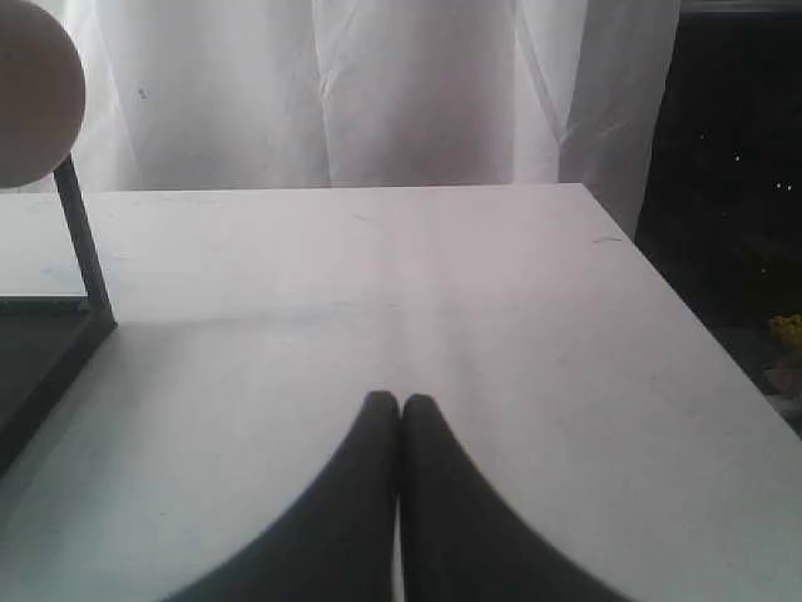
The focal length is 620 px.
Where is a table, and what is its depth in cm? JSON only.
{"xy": [437, 289], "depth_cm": 54.1}
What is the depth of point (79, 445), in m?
0.383
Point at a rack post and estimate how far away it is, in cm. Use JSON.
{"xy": [87, 251], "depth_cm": 49.9}
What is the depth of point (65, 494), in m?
0.350
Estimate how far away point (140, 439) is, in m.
0.386
